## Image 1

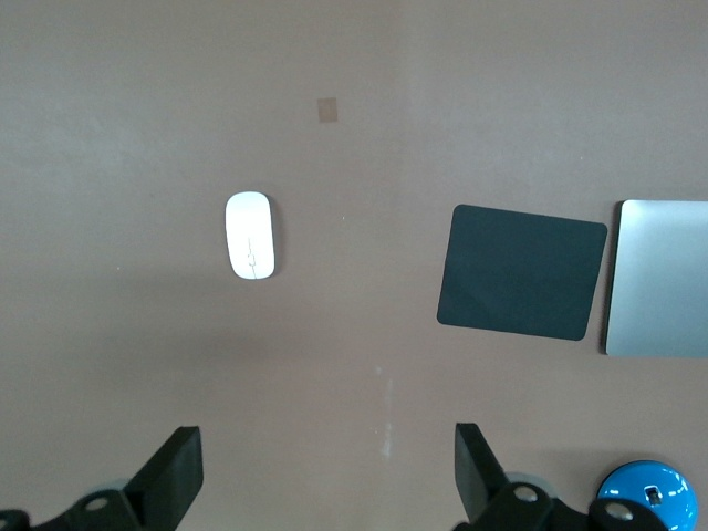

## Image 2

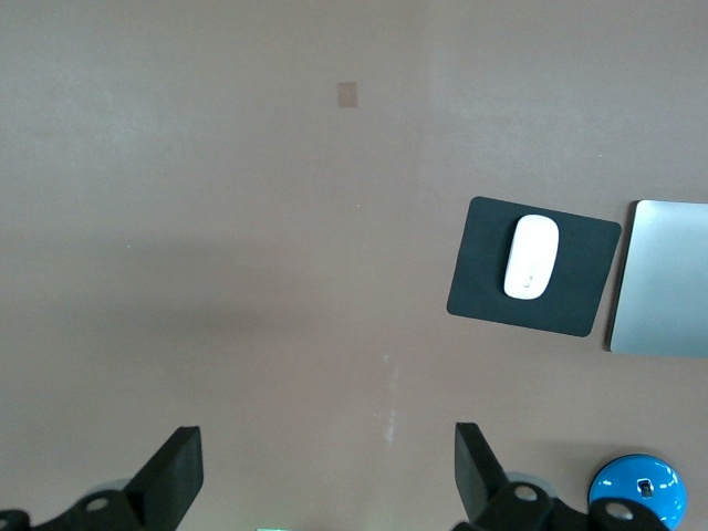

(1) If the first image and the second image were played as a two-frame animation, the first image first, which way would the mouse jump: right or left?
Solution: Right.
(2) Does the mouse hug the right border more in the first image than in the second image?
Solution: No.
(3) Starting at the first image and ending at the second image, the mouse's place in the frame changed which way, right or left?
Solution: Right.
